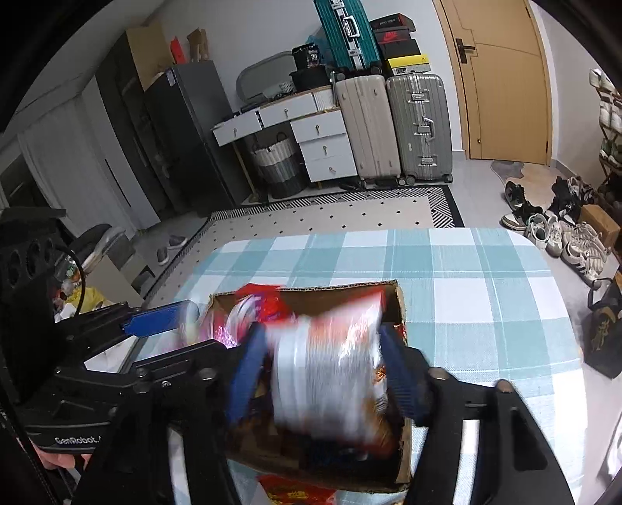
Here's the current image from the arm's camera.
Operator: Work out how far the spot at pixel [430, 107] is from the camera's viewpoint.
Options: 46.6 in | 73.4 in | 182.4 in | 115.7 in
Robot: 46.6 in
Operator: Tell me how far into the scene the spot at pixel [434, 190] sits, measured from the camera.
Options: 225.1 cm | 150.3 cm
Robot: 150.3 cm
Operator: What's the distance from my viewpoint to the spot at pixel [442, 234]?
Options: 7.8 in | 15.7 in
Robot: 15.7 in
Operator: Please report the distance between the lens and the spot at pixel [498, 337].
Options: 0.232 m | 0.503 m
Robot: 0.232 m
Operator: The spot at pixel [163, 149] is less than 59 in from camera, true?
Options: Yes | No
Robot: No
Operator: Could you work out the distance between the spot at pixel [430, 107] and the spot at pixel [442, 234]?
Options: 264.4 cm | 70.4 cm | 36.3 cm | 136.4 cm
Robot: 136.4 cm
